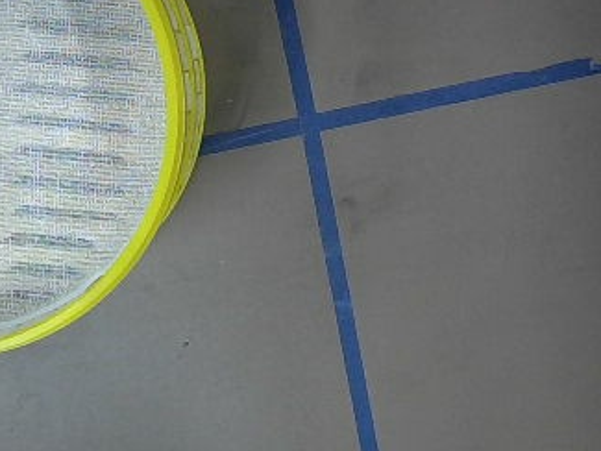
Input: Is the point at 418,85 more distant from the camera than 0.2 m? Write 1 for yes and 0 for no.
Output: 1
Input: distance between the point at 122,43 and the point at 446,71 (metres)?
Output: 0.183 m.
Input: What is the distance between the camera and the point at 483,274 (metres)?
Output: 0.484 m.
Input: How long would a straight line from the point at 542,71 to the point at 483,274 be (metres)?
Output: 0.116 m.
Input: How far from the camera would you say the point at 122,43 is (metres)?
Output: 0.365 m.
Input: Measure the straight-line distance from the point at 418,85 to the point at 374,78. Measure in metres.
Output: 0.024 m.
